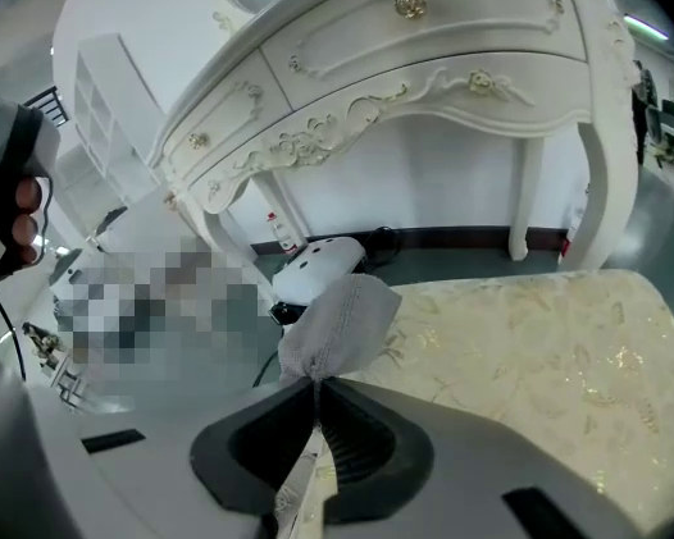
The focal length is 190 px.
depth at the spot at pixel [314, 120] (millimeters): 243
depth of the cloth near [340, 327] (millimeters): 117
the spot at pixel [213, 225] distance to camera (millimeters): 543
